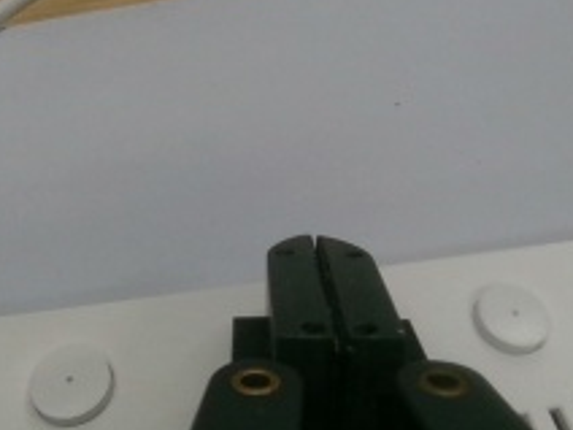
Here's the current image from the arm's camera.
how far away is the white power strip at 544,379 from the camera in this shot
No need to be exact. 108 mm.
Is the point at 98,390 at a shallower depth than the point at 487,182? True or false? True.
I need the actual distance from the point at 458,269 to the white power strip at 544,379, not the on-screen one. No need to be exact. 27 mm.
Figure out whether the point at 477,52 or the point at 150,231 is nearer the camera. The point at 150,231.
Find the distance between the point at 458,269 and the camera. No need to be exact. 123 mm.
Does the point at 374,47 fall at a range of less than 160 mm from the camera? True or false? False.
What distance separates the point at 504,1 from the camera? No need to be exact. 250 mm.
